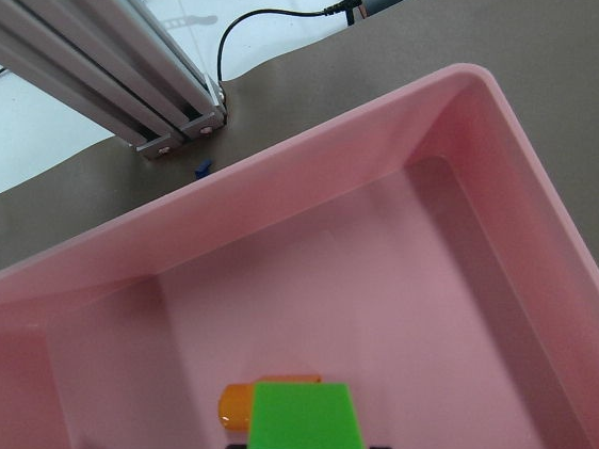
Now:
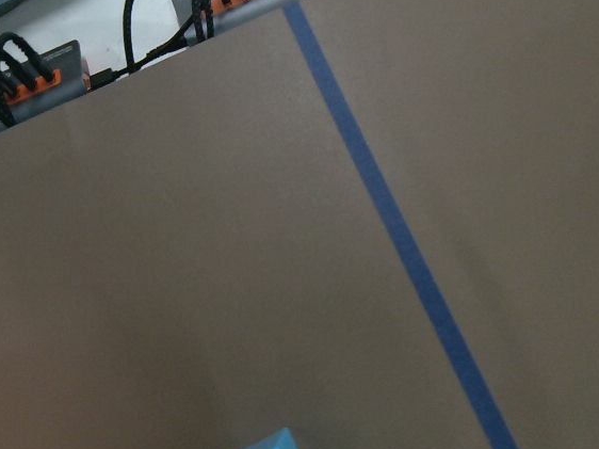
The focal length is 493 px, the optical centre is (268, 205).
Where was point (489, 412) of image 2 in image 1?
out of view
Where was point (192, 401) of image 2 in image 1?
out of view
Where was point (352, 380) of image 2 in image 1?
out of view
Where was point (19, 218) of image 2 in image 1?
[507, 32]
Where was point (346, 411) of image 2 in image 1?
out of view
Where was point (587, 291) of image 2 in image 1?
out of view
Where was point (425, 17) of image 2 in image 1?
out of view
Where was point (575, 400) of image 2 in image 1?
out of view
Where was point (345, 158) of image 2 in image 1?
out of view
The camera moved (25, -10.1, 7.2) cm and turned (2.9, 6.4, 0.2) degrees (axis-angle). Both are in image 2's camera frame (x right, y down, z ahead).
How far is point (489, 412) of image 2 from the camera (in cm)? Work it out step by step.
Same point in image 1: out of view, so can't triangulate
Estimated depth: about 21.5 cm
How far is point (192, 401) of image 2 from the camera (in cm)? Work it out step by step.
Same point in image 1: out of view, so can't triangulate
Estimated depth: about 23.2 cm
